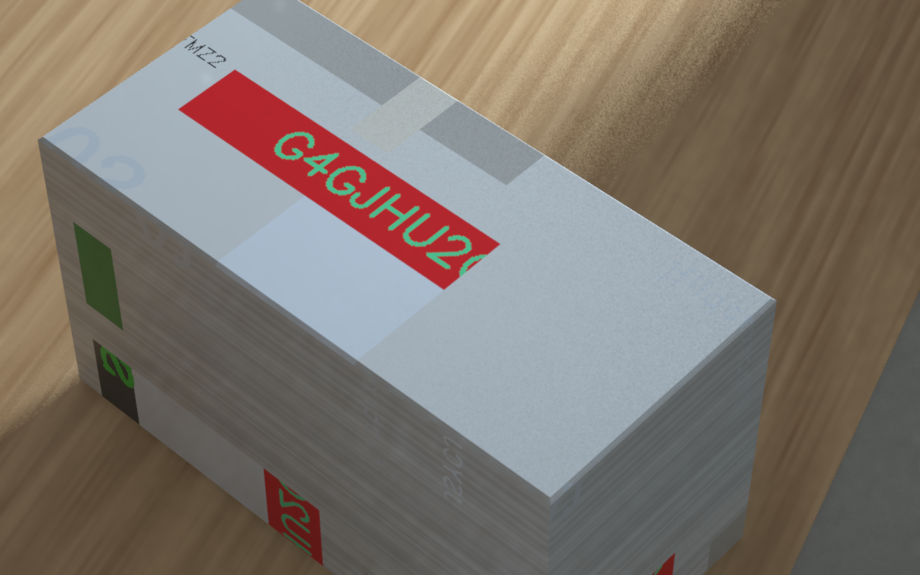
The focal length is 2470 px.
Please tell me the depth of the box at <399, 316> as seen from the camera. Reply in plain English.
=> The depth at the box at <399, 316> is 0.448 metres.
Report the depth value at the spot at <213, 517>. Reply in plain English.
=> Measured from the camera, the spot at <213, 517> is 0.509 metres away.
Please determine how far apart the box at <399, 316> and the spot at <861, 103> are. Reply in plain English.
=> The distance from the box at <399, 316> to the spot at <861, 103> is 0.187 metres.
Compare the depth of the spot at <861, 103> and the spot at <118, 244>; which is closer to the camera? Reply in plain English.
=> Comparing how far the spot at <861, 103> and the spot at <118, 244> are from the camera, the nearer is the spot at <118, 244>.
